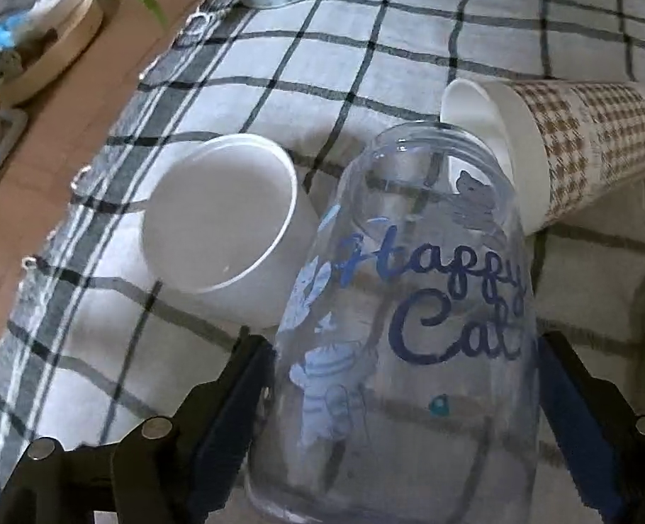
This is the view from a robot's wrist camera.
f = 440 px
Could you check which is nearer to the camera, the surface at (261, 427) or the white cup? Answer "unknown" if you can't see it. the surface at (261, 427)
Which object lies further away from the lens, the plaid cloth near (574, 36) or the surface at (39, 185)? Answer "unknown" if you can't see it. the surface at (39, 185)
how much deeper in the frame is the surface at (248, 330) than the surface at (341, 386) 4.8 inches
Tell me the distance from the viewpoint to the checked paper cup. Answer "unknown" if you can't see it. 5.5 inches
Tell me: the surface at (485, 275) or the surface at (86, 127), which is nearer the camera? the surface at (485, 275)
